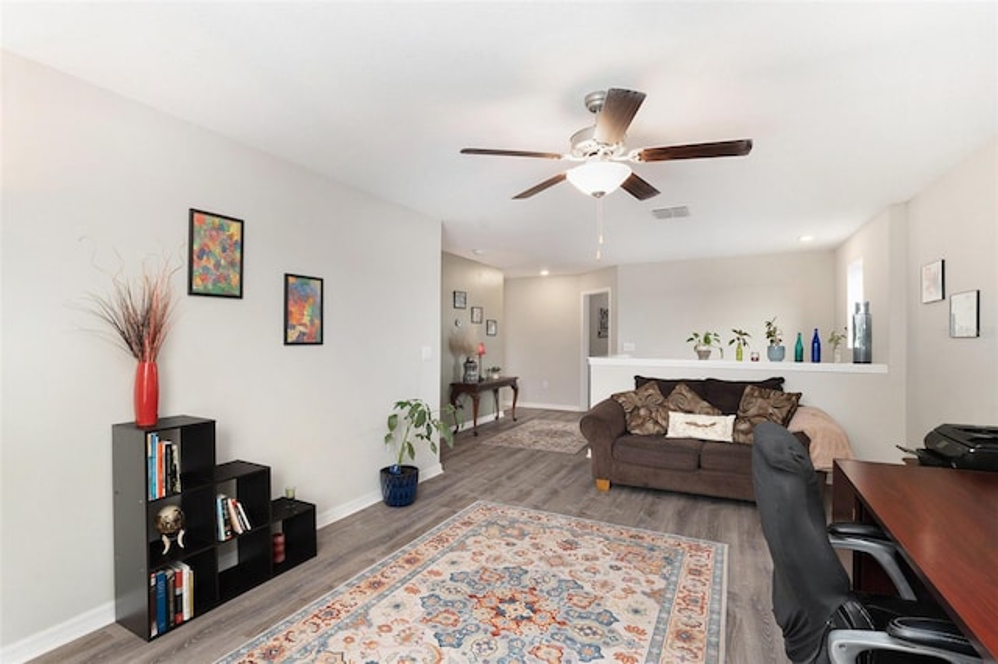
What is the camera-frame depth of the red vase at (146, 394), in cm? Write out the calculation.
Edges: (146, 360), (146, 428)
Actual size across the view ≈ 31.6 cm
Size in pixels = 428 − 360 = 68 px
Focal length ≈ 470 px
Distance from the camera = focal length × actual size ÷ size in pixels = 470 × 31.6 ÷ 68 = 218.4 cm
